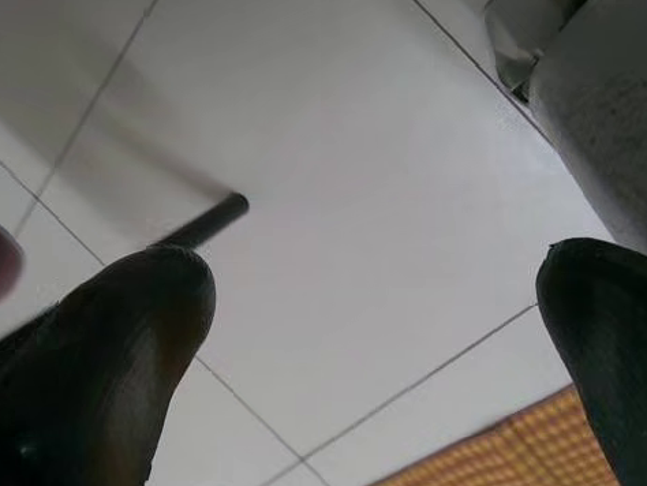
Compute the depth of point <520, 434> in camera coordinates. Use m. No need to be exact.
0.65 m
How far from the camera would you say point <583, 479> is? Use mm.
637 mm
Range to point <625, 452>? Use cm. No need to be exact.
7 cm
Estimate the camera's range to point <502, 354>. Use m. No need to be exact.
0.60 m
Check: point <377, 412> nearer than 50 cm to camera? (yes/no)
No
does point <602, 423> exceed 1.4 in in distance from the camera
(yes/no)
Yes
